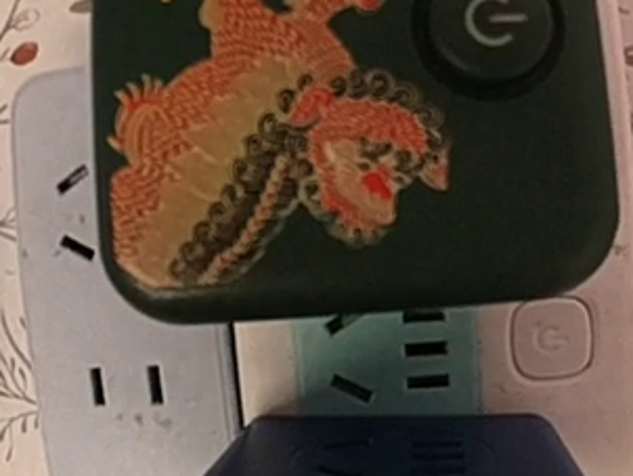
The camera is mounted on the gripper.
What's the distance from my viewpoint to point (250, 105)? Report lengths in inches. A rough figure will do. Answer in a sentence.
The distance from the camera to point (250, 105) is 3 in.
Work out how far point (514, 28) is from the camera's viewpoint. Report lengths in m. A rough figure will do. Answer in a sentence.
Point (514, 28) is at a depth of 0.07 m.
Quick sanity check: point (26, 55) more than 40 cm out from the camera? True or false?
false
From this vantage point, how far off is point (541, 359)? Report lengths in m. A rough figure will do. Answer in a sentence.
In this image, the depth of point (541, 359) is roughly 0.13 m.
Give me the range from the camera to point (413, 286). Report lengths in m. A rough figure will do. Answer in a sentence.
The depth of point (413, 286) is 0.07 m.
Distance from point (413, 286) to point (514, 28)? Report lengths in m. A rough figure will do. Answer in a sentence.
A string stretched from point (514, 28) to point (413, 286) would measure 0.03 m.
